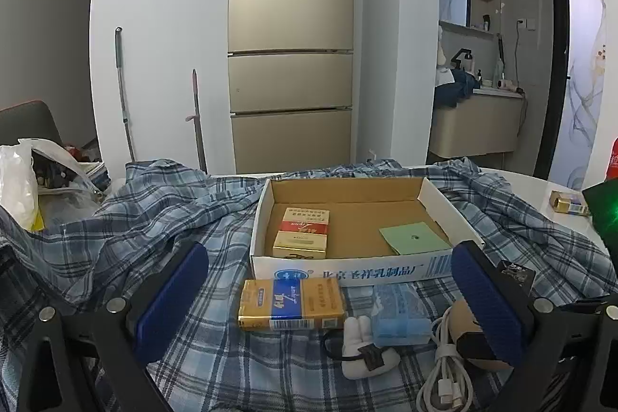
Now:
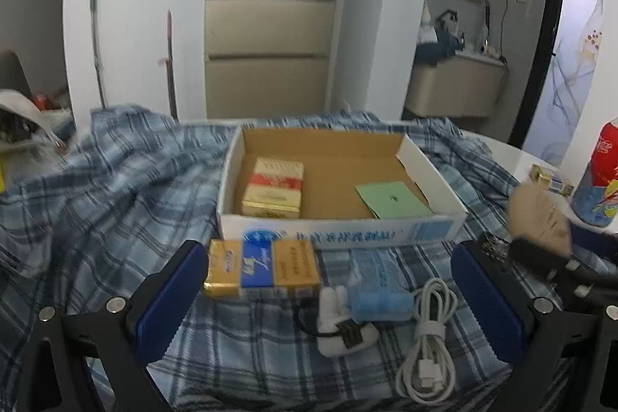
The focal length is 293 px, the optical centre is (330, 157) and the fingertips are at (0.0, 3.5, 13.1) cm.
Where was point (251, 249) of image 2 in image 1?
[281, 286]
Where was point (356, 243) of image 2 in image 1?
[379, 279]
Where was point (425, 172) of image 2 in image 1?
[444, 211]
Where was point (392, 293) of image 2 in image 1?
[410, 318]
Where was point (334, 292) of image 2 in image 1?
[357, 321]
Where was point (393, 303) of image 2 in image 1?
[411, 327]
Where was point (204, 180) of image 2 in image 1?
[236, 227]
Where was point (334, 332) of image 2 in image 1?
[356, 355]
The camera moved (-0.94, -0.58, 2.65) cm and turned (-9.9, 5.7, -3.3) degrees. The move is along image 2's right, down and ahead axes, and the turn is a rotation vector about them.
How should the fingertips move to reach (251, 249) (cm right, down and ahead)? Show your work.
In image 1: (281, 286)
Lens distortion: too large to triangulate
Estimated depth ≈ 22.5 cm
Right of the camera ≈ -6.4 cm
Down from the camera ≈ 7.5 cm
From the fingertips = (right, down, depth) − fingertips = (-6.4, 7.5, 22.5) − (0.0, 3.5, 13.1) = (-6.4, 4.0, 9.4) cm
Between the fingers? no
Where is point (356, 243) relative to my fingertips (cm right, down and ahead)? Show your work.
In image 1: (379, 279)
Lens distortion: too large to triangulate
Estimated depth ≈ 26.0 cm
Right of the camera ≈ 2.4 cm
Down from the camera ≈ 7.8 cm
From the fingertips = (right, down, depth) − fingertips = (2.4, 7.8, 26.0) − (0.0, 3.5, 13.1) = (2.4, 4.3, 12.9) cm
Between the fingers? no
